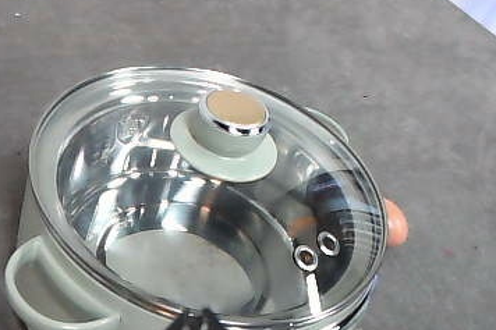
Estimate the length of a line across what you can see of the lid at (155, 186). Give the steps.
Real span ≈ 23.4 cm
Opposite edges: (30, 161), (385, 232)
Apparent span = sqrt((385 - 30)^2 + (232 - 161)^2) = 362 px
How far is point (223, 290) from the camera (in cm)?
50.8
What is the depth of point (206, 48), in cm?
78.6
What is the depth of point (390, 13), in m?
0.993
